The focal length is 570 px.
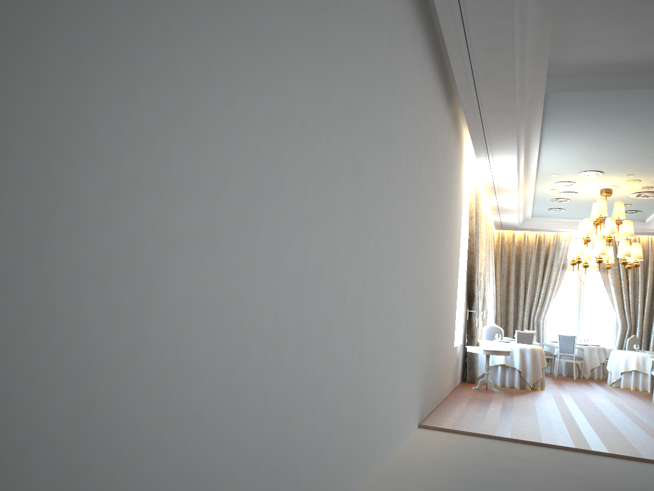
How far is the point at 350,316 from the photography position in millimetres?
3801

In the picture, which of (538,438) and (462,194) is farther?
(462,194)

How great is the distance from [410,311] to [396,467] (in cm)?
159

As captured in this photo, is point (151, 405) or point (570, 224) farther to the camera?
point (570, 224)

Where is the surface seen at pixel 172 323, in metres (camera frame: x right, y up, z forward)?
(-0.50, -0.25, 1.85)

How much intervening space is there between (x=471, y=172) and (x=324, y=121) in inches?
346

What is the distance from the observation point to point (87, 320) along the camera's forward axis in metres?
1.49

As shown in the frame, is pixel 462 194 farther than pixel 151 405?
Yes

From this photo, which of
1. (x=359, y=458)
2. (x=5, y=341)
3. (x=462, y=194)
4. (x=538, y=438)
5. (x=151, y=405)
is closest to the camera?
(x=5, y=341)

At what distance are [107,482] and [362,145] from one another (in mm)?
2783

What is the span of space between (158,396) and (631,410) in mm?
9722

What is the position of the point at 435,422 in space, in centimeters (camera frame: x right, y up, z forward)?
(132, -215, 686)

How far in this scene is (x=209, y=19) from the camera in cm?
198

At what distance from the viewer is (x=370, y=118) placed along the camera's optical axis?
402cm

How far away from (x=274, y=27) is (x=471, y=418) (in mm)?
6222

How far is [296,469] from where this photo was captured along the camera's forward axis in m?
2.98

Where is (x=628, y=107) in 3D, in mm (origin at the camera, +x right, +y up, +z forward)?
(4106, 1877, 7722)

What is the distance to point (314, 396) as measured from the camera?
126 inches

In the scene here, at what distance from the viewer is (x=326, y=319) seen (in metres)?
3.33

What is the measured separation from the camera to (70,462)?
1.46 meters

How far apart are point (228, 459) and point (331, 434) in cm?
136

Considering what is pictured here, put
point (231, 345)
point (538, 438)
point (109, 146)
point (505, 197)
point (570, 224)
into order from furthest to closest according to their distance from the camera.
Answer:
point (570, 224) > point (505, 197) > point (538, 438) > point (231, 345) > point (109, 146)

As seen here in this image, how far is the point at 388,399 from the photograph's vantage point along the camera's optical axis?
5.05m
